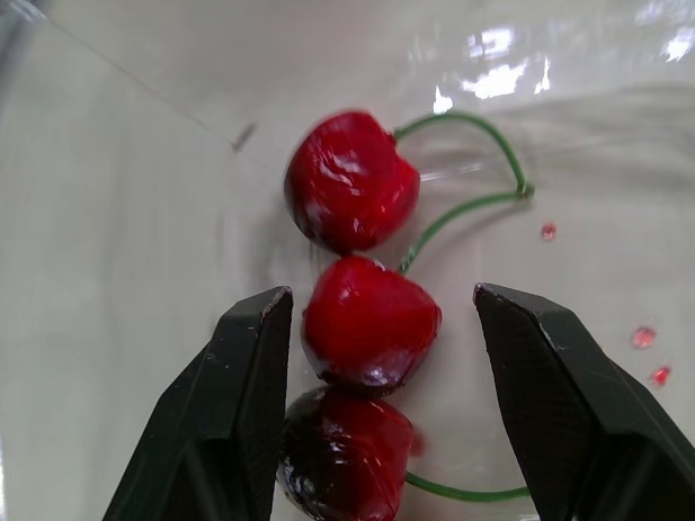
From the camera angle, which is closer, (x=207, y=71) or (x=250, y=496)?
(x=250, y=496)

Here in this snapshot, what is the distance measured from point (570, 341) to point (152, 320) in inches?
4.14

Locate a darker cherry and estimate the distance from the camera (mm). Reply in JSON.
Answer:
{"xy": [342, 458], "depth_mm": 89}

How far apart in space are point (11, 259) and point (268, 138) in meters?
0.086

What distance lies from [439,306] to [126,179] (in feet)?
0.313

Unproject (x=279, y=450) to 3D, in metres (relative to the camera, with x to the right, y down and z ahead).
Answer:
(-0.014, 0.040, 0.092)

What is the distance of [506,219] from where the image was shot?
111 mm

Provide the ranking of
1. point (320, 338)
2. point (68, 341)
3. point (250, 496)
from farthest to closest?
point (68, 341)
point (320, 338)
point (250, 496)

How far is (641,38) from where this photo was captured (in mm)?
107

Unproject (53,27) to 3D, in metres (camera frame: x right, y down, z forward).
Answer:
(-0.088, -0.070, 0.130)

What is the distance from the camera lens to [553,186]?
10.9 centimetres

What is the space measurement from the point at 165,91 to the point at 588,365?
0.125 m

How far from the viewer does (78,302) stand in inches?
4.98

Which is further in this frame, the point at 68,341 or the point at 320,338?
the point at 68,341

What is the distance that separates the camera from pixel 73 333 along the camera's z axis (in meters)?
0.126

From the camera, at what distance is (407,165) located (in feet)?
0.330

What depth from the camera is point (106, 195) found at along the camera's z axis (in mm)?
127

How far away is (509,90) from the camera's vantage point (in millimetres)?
112
